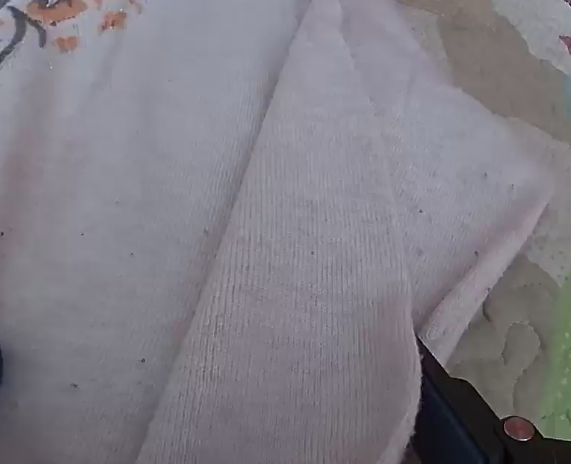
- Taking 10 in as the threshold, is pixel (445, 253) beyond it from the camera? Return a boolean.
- False
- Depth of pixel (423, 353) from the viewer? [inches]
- Approximately 4.2 in.
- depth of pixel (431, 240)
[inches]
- Approximately 5.6 in.
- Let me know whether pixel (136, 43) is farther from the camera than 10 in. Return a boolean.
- False
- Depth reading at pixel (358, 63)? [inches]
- Approximately 7.4 in.
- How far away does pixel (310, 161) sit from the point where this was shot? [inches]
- Approximately 5.8 in.
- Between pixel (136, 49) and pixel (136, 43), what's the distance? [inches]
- Approximately 0.2 in.
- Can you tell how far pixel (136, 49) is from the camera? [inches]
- Approximately 7.0 in.
